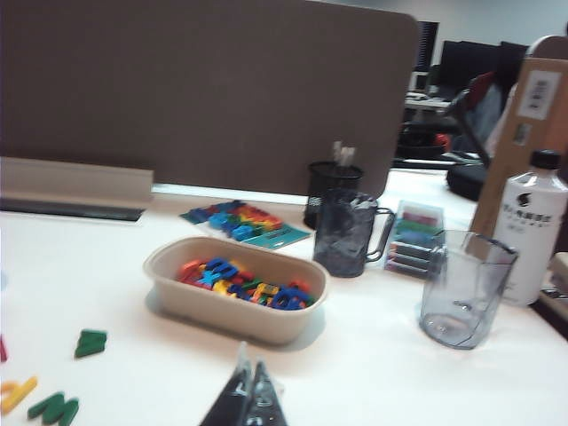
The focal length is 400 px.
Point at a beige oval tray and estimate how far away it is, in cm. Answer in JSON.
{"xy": [177, 305], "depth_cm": 39.9}
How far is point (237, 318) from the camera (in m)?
0.378
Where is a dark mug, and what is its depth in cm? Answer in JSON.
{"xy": [346, 234], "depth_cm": 50.5}
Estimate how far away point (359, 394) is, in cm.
34.3
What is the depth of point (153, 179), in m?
0.721
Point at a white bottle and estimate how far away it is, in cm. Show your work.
Location: (531, 231)
Edges: (507, 299), (548, 150)
Span in pixels = √((548 - 507)² + (299 - 150)²) = 155 px
Actual span ≈ 18.7 cm
Depth = focal length × actual span / span in pixels = 400 × 18.7 / 155 = 48.3 cm
